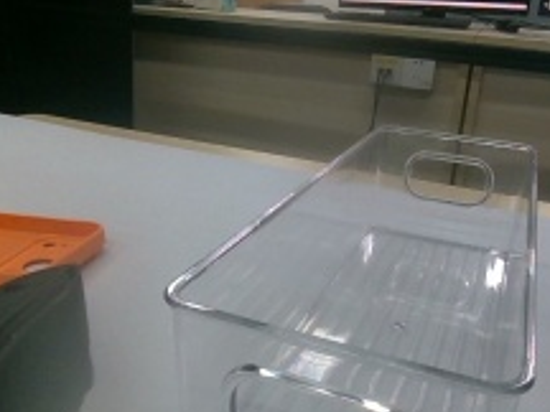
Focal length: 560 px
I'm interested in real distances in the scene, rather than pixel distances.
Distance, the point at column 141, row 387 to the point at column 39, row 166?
About 32.4 cm apart.
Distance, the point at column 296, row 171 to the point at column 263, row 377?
About 36.4 cm apart.
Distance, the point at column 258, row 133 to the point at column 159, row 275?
About 144.7 cm apart.
